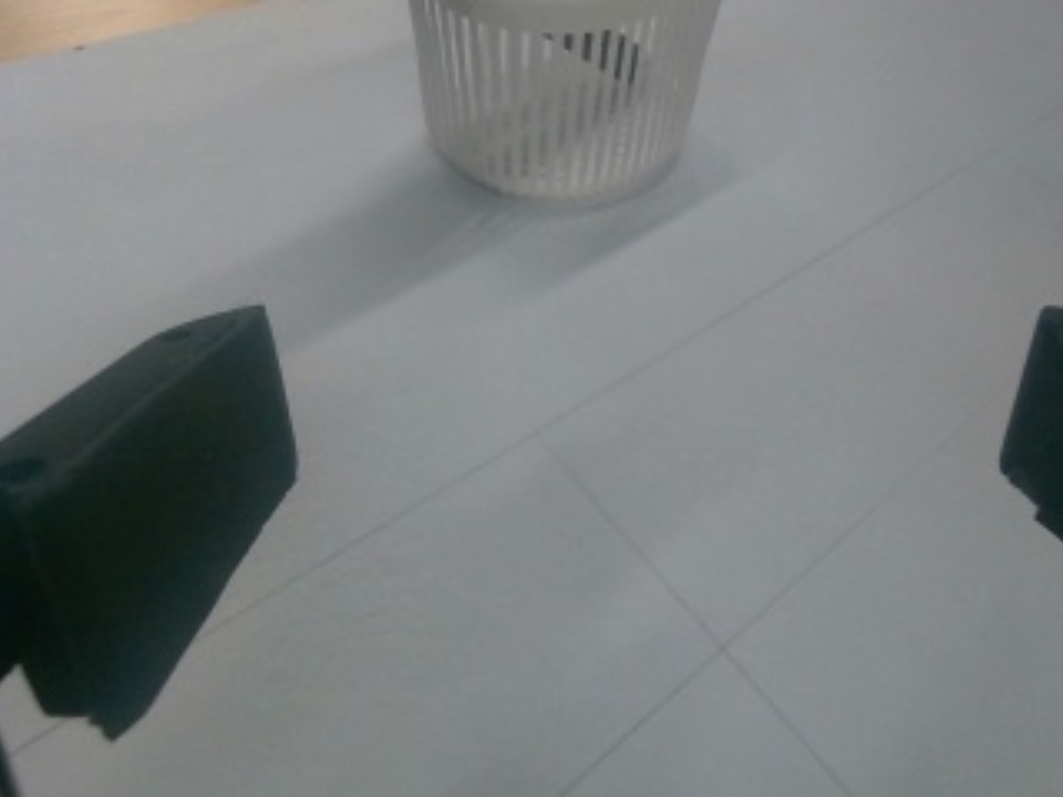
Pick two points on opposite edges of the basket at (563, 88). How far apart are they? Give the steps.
Physical size ≈ 11.3 cm
Edges: (423, 101), (692, 101)
Size in the image = 692 − 423 = 269 px
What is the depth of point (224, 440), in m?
0.074
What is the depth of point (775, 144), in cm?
36.4
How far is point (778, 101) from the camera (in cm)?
38.6
